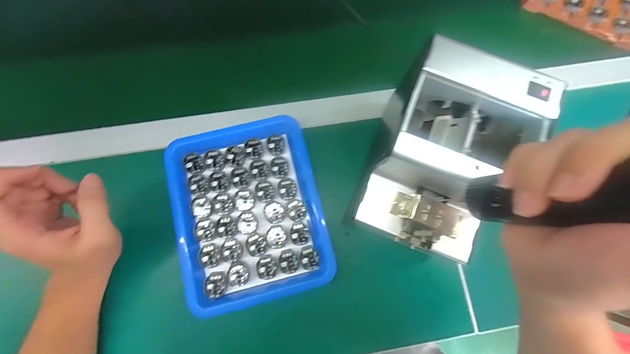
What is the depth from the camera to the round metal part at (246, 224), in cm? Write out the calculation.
Edge pixels: (247, 211), (247, 234)
Real span across the line of sight ≈ 2.9 cm
Apparent span = 234 - 211 = 23 px
Focal length ≈ 270 px
Distance from the camera = focal length · real span / apparent span = 270 · 2.9 / 23 = 34.0 cm
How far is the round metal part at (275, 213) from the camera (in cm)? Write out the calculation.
Edge pixels: (263, 212), (285, 212)
Real span across the line of sight ≈ 2.8 cm
Apparent span = 285 - 263 = 22 px
Distance from the camera = focal length · real span / apparent span = 270 · 2.8 / 22 = 34.4 cm
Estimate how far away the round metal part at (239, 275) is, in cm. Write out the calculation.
Edge pixels: (238, 261), (238, 286)
Real span across the line of sight ≈ 3.0 cm
Apparent span = 286 - 261 = 25 px
Distance from the camera = focal length · real span / apparent span = 270 · 3.0 / 25 = 32.4 cm
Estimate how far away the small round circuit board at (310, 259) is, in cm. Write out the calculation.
Edge pixels: (308, 245), (308, 270)
Real span across the line of sight ≈ 3.0 cm
Apparent span = 270 - 245 = 25 px
Distance from the camera = focal length · real span / apparent span = 270 · 3.0 / 25 = 32.4 cm
